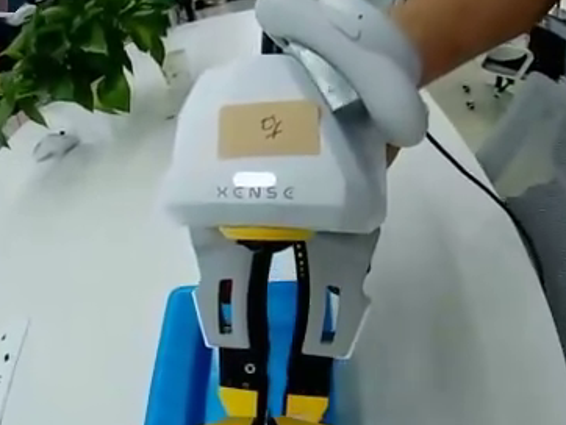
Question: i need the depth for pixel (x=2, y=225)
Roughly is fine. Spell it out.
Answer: eighteen inches

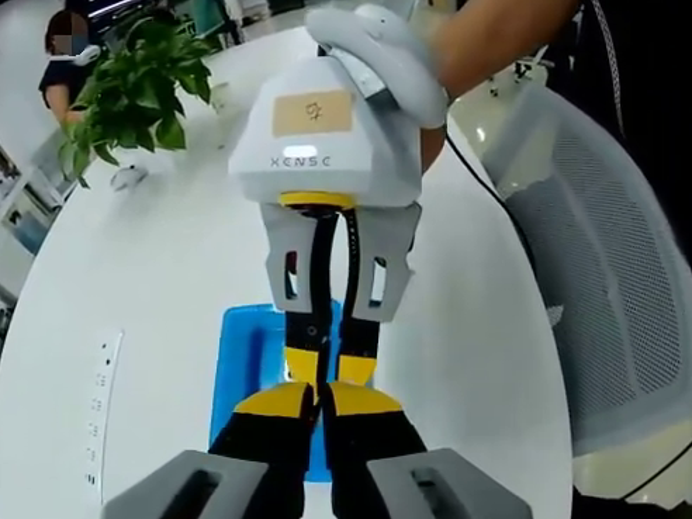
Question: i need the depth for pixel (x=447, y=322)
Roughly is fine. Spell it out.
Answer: twelve inches

